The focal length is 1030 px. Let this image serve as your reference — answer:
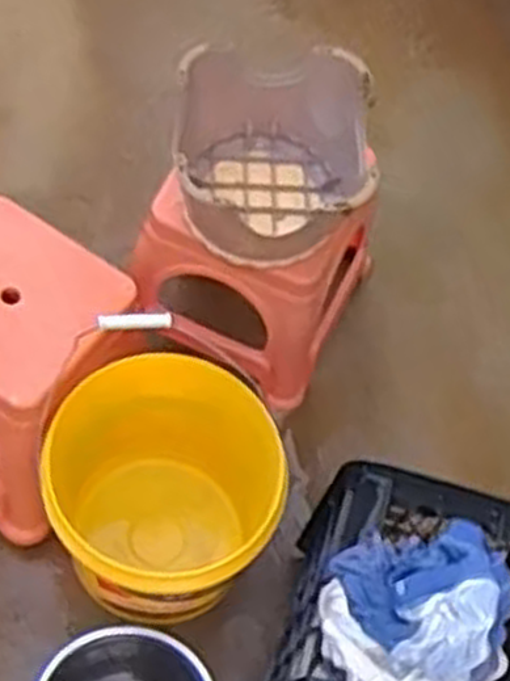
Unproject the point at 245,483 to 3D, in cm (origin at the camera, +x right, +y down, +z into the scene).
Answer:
(-1.3, 19.3, 138.2)

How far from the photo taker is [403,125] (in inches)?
68.97

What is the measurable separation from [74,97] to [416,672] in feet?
4.11

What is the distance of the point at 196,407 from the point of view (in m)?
1.28

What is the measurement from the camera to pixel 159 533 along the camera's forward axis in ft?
4.67

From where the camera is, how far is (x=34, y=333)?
45.01 inches

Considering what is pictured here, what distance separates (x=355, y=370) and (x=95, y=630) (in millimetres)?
581

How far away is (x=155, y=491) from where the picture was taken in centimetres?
138.6

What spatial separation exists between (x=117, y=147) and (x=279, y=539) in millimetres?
737

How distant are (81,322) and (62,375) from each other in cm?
6.4

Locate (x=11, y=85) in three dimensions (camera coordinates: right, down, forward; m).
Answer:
(-0.425, -0.436, 1.835)

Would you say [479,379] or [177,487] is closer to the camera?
[177,487]

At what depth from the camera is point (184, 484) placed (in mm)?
1381

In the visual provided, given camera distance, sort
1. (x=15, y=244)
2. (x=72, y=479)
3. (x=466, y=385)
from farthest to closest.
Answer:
(x=466, y=385) → (x=72, y=479) → (x=15, y=244)

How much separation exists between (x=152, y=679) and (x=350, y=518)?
0.35 meters

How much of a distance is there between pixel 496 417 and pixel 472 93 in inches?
22.73

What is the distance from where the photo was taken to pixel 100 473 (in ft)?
4.41

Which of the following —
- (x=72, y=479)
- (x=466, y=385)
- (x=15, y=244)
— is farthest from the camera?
(x=466, y=385)

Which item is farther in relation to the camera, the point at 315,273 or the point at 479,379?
the point at 479,379

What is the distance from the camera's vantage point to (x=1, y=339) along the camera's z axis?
1.15m

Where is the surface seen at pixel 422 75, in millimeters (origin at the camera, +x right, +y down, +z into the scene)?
(269, -425, 1806)

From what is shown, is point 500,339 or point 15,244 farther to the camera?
point 500,339

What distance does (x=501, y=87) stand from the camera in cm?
179.9
